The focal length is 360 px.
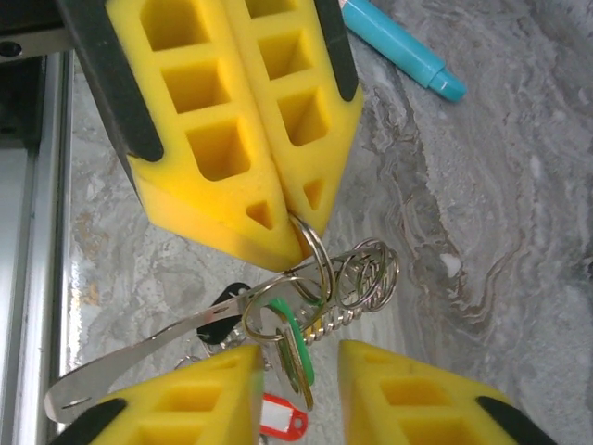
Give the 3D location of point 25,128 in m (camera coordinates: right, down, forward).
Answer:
(-0.211, -0.073, 0.278)

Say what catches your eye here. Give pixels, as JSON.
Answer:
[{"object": "short coiled chain", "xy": [366, 269]}, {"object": "dark key", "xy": [217, 329]}, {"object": "long flat metal strip", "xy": [130, 362]}, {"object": "keyring", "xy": [324, 255]}, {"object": "green key", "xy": [306, 358]}]

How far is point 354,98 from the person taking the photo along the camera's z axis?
0.268 ft

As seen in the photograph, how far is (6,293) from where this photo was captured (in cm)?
23.0

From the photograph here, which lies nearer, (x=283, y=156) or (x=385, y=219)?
(x=283, y=156)

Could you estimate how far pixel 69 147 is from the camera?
287mm

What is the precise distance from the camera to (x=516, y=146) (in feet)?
1.310

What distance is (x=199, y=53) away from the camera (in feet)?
0.212

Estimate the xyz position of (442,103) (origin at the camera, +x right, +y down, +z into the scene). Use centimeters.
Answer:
(16.3, -13.5, 40.6)

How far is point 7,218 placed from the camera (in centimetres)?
25.2

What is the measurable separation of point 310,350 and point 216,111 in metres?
0.215

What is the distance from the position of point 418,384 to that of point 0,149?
0.336 metres

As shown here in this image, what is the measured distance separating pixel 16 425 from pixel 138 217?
14.2 cm

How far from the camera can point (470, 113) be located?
0.409 meters

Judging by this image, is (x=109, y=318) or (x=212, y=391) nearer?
(x=212, y=391)

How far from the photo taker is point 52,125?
0.961ft

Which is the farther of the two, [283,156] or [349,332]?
[349,332]
